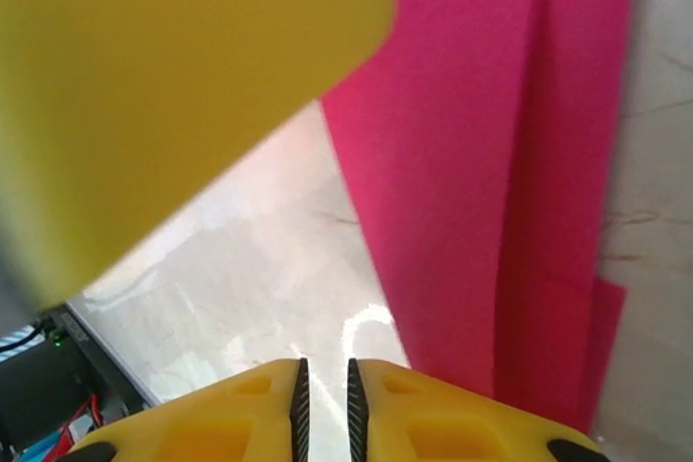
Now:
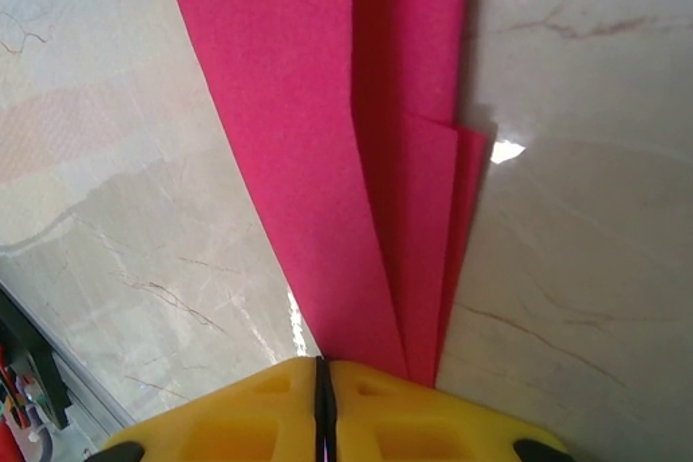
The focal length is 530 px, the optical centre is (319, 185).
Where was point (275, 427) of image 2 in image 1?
on the gripper
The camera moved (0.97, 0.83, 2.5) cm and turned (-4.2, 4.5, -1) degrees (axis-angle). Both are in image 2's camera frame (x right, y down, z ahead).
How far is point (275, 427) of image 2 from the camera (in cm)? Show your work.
In image 1: it moves with the camera, so can't triangulate
Estimated depth ≈ 6.8 cm
